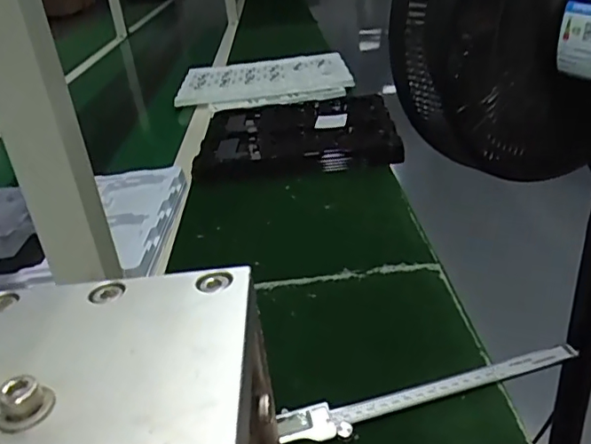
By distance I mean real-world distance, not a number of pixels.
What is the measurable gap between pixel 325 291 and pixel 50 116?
298 mm

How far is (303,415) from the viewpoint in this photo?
15.92 inches

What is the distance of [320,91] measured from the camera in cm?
112.8

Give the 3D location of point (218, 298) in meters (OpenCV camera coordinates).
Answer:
(-0.020, 0.020, 0.145)

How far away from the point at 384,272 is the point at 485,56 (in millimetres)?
285

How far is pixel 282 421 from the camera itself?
407 millimetres

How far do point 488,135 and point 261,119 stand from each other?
0.515 metres

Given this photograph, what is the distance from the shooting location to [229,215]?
707 mm

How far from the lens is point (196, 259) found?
660mm

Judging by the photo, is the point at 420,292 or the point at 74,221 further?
the point at 420,292

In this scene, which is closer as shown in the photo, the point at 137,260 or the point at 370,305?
the point at 370,305

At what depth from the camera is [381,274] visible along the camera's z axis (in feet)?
1.873

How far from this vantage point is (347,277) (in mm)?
575

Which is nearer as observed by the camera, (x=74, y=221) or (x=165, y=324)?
(x=165, y=324)

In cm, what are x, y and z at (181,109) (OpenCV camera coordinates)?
(-23.4, -23.0, 114.5)

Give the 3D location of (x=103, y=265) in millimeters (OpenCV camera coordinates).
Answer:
(-149, 34, 433)

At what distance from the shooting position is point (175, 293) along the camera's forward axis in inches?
5.90

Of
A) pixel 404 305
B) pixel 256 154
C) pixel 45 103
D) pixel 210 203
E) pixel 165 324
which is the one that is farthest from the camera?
pixel 256 154

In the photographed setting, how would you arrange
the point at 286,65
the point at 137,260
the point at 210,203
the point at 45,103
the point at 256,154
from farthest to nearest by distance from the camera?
the point at 286,65
the point at 256,154
the point at 210,203
the point at 137,260
the point at 45,103

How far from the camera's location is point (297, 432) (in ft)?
1.295

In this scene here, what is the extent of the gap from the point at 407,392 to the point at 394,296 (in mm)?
129

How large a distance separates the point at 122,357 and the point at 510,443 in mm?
334

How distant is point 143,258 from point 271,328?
17.1cm
